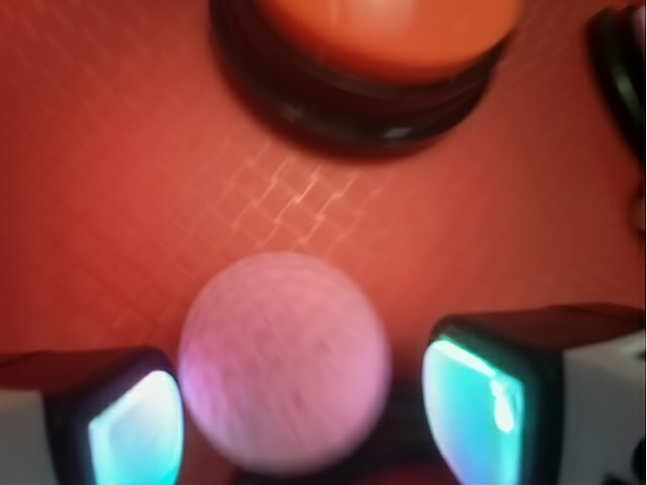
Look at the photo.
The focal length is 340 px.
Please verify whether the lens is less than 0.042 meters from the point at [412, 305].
No.

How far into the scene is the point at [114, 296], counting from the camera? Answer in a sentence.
The range from the camera to the point at [114, 296] is 0.09 meters.

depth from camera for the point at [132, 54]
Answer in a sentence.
The z-distance from the camera to the point at [132, 54] is 0.10 meters.

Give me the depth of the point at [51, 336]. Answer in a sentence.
Seen from the camera, the point at [51, 336] lies at a depth of 0.09 meters.

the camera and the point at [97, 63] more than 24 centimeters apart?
No.

